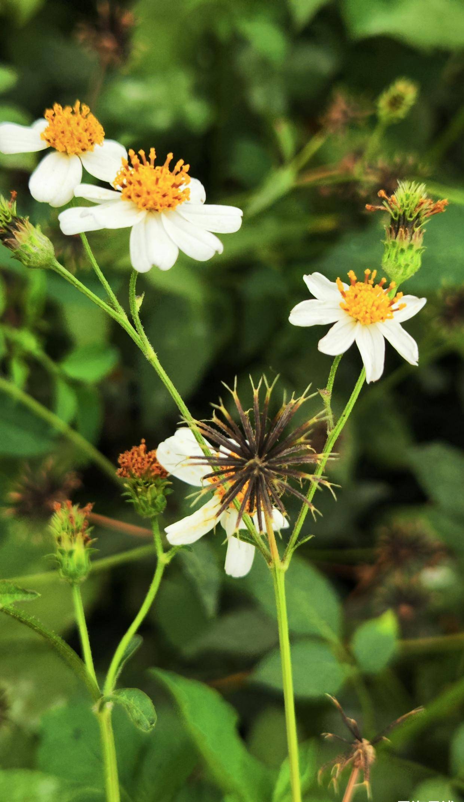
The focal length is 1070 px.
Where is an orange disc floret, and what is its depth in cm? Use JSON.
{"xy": [153, 182], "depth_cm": 16.9}
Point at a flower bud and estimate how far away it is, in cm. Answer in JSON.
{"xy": [405, 228], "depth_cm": 16.9}
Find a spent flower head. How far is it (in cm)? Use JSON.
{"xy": [259, 454], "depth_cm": 15.7}
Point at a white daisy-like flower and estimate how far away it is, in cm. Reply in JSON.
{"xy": [155, 213], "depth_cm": 17.1}
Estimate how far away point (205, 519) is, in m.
0.17
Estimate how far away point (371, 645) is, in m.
0.23
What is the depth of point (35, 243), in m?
0.17
